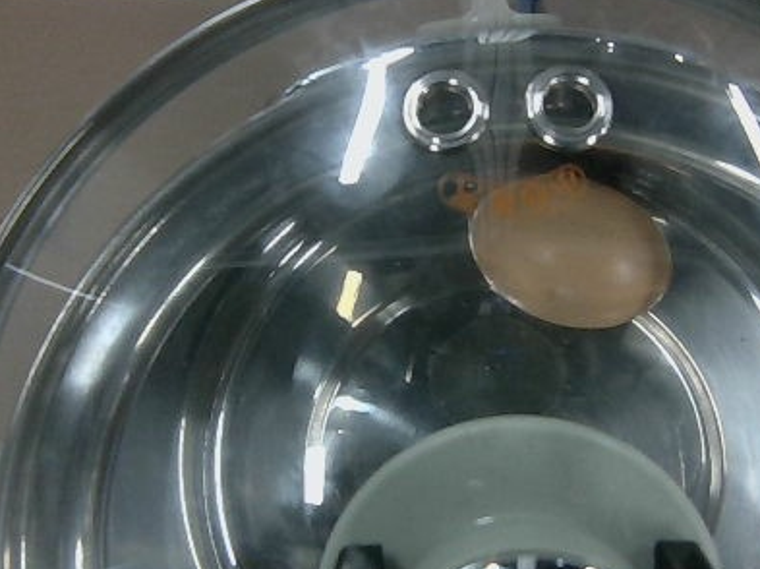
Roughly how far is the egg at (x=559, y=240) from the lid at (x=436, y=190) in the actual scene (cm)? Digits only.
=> 3.9
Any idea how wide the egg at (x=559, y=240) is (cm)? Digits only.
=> 5.8
